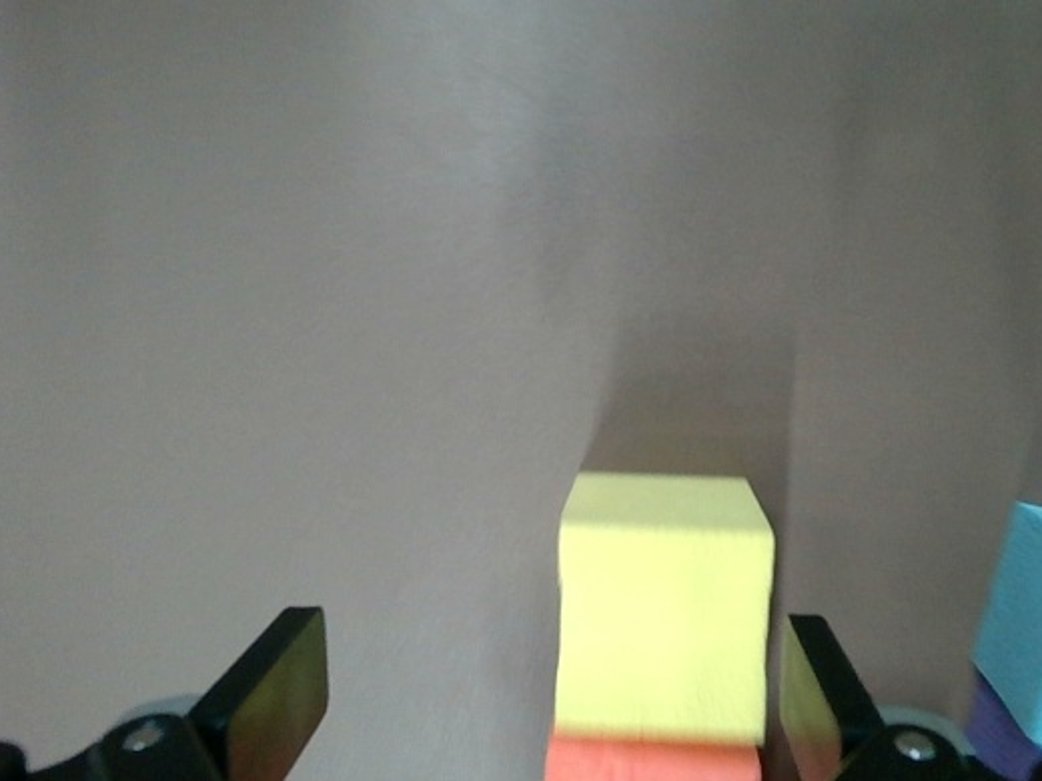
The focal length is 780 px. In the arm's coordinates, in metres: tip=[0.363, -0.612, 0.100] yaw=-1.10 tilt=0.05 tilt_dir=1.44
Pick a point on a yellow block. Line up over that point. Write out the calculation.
Yellow block: pixel (664, 553)
Where the gripper would land: (574, 581)
Gap right in the picture ~ 0.024 m
Gap up in the picture ~ 0.008 m
Picture right, in the arm's axes = (cos(yaw), sin(yaw)) = (cos(-1.10), sin(-1.10)) = (0.454, -0.891)
Picture up, in the arm's axes = (-sin(yaw), cos(yaw)) = (0.891, 0.454)
Move = gap right * picture right + gap up * picture up = 0.024 * (0.454, -0.891) + 0.008 * (0.891, 0.454) = (0.018, -0.018) m
Goal = tip + move = (0.363, -0.612) + (0.018, -0.018) = (0.381, -0.630) m
Length of the move = sqrt(0.018**2 + (-0.018)**2) = 0.025 m
Lined up before moving (within 0.02 m)? 0.025 >= 0.02, so no
